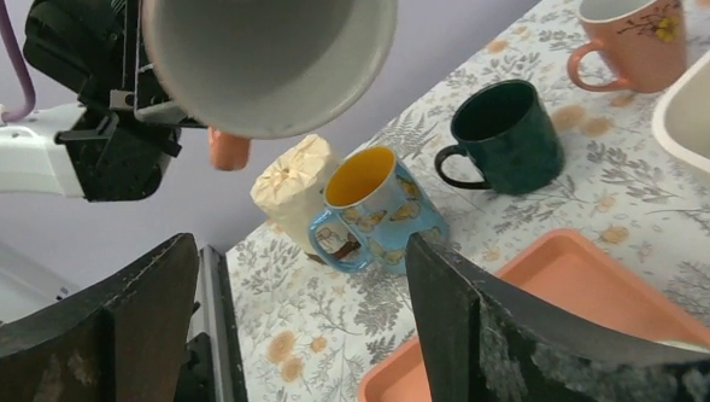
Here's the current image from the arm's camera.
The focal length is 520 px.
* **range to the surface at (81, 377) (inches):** 3
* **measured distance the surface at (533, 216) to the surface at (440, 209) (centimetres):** 11
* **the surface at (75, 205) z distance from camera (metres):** 0.77
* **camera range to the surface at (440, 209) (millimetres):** 601
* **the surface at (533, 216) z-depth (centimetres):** 52
